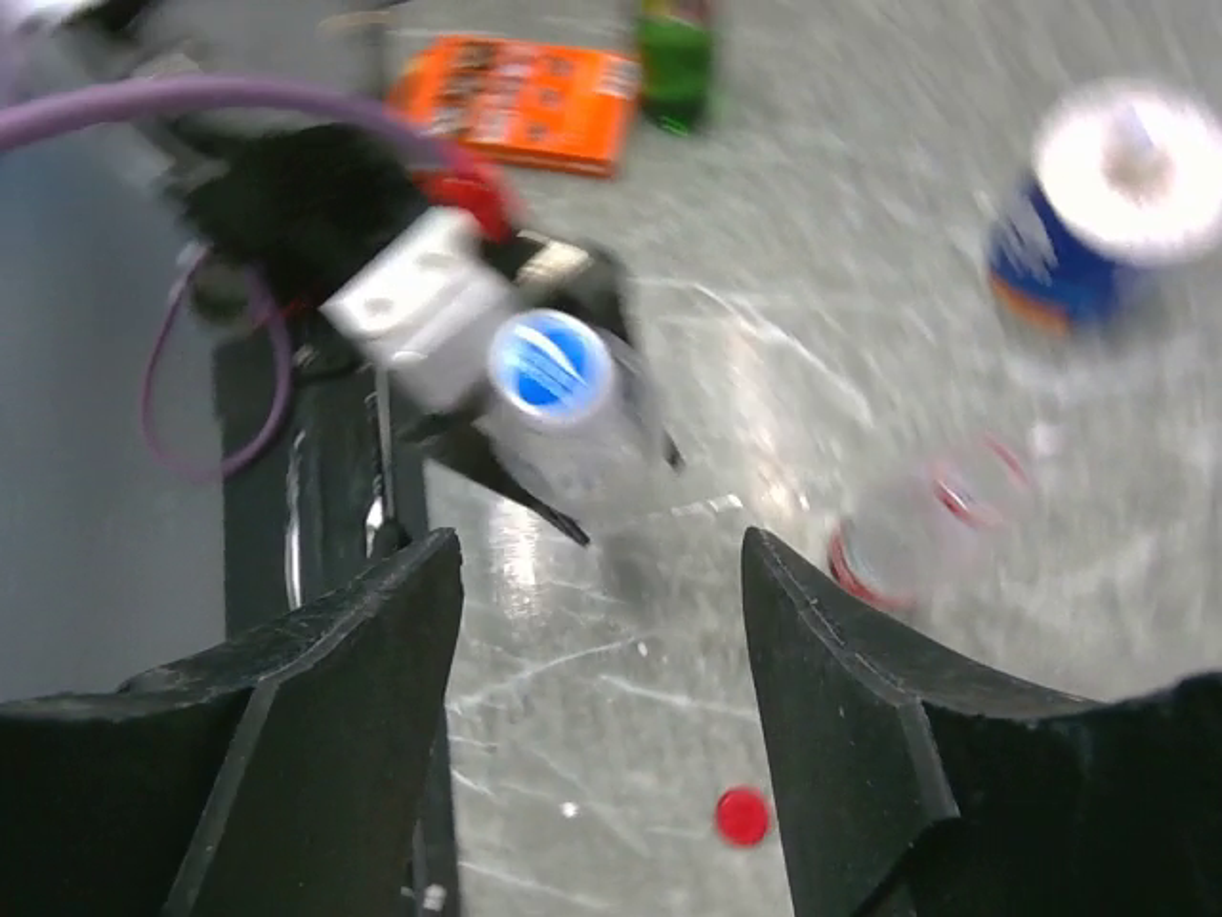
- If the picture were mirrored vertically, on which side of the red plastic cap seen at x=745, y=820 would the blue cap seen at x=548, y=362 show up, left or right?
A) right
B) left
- B)
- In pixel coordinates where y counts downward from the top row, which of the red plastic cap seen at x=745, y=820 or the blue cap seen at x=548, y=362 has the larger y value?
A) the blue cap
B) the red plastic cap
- B)
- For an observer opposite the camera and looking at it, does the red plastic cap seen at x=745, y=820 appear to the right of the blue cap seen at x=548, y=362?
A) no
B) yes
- A)
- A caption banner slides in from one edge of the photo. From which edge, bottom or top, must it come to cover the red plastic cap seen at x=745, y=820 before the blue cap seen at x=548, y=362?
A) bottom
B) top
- A)
